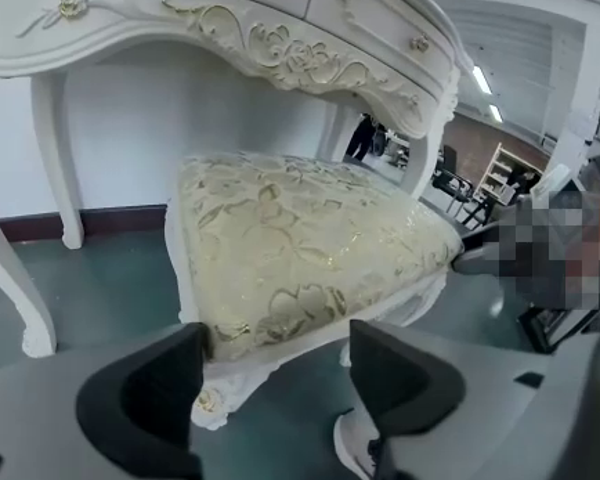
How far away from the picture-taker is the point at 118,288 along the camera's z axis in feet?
1.484

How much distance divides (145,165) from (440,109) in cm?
80.9

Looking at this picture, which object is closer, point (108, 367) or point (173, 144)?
point (108, 367)

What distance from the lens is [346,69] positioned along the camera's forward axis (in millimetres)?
244

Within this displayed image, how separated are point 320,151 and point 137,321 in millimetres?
859

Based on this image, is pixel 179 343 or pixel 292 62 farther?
pixel 292 62

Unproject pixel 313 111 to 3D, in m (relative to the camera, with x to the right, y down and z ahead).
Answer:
(0.055, -0.467, 0.680)

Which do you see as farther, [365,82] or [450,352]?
[365,82]

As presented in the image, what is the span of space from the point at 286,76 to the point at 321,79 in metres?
0.053

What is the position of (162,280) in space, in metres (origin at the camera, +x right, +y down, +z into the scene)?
(-0.399, 0.124, 0.533)

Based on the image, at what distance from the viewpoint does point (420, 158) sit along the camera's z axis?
49.6cm

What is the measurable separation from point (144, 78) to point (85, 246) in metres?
0.551

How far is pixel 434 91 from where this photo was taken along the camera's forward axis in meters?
0.326

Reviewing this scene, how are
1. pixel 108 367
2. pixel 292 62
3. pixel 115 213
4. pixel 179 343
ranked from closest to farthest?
pixel 108 367 → pixel 179 343 → pixel 292 62 → pixel 115 213

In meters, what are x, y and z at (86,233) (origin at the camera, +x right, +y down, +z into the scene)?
(-0.715, -0.009, 0.498)

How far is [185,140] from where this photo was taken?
0.524m

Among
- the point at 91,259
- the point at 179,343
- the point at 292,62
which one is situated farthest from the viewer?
the point at 91,259

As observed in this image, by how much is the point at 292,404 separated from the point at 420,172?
658mm

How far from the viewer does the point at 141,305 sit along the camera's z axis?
45.6 cm

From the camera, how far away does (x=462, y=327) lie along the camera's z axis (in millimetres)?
866

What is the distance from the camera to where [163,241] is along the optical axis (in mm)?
631

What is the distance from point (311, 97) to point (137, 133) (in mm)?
574

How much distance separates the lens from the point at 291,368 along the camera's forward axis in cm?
47.4
